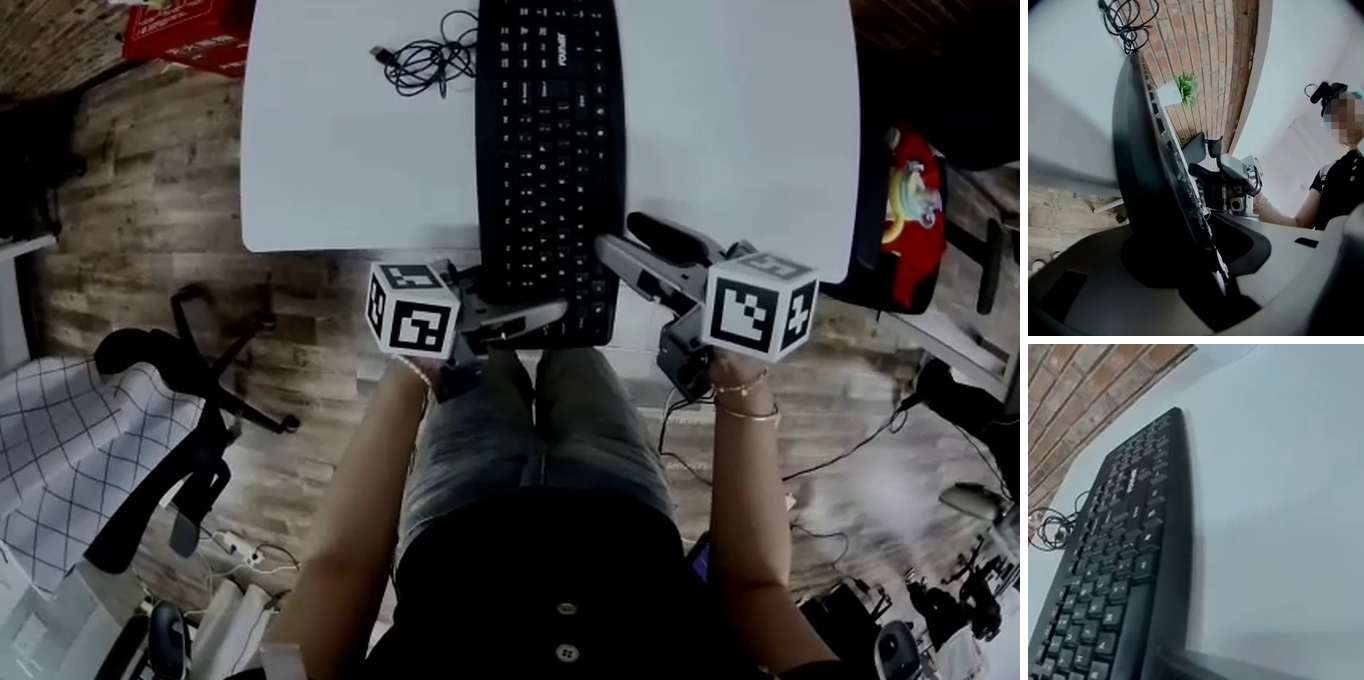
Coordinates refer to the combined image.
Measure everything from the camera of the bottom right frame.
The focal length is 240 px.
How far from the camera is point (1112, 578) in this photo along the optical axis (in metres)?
0.140

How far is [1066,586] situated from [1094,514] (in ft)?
0.242

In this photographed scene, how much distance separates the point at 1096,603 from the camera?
13.2cm

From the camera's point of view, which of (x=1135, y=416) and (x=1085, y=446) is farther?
(x=1085, y=446)

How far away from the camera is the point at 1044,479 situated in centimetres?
84.6

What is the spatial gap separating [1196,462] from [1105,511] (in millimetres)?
99

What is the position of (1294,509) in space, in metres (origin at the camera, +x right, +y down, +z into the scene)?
(0.060, -0.002, 0.156)

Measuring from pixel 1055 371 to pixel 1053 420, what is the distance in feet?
0.550

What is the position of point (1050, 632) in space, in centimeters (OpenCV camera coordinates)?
(-9.3, 8.4, 12.9)

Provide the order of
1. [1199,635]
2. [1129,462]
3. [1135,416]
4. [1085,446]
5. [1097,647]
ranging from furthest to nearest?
[1085,446], [1135,416], [1129,462], [1199,635], [1097,647]

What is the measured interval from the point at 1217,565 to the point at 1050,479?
91.9 centimetres

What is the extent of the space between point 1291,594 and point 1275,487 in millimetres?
74

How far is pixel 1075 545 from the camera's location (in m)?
0.185

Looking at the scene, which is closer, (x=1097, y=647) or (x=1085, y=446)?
(x=1097, y=647)

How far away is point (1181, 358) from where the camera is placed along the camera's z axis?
517 millimetres

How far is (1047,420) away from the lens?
62.9 centimetres

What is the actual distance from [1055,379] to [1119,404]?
0.633 ft

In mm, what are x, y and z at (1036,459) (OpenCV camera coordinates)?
(-580, -220, 757)

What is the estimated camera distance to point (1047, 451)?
728mm

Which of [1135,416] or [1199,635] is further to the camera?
[1135,416]

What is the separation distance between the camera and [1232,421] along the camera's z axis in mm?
249

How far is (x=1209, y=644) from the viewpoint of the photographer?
130 mm

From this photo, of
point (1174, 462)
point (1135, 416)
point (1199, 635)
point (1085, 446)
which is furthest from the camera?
point (1085, 446)
